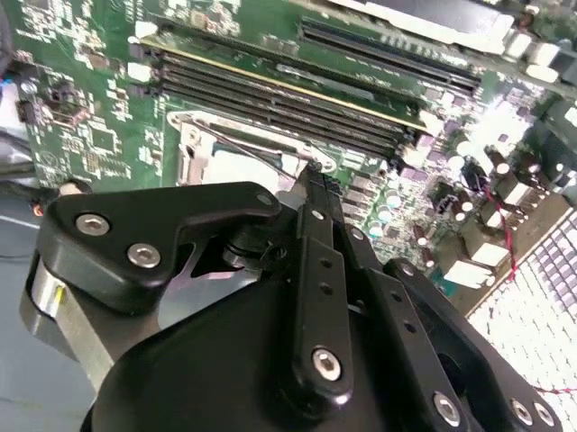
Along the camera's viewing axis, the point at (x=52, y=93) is 199 mm out.
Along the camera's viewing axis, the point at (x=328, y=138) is 202 mm out.
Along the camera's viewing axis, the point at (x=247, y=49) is 175 mm out.
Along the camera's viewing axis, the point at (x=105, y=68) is 196 mm out.
